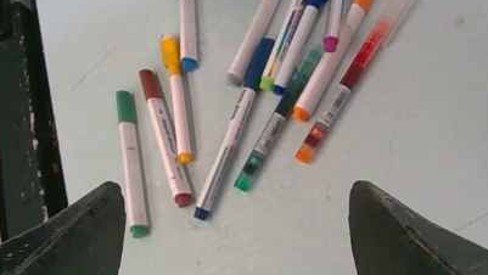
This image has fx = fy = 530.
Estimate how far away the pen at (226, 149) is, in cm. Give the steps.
Real size ≈ 14.1 cm
Endpoints: (199, 219), (269, 39)
Size in the image = √((269 − 199)² + (219 − 39)²) = 193 px
Depth = focal length × real size / size in the image = 530 × 14.1 / 193 = 38.7 cm
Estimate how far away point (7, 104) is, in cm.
48.7
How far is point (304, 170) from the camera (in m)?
0.351
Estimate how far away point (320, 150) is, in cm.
35.2
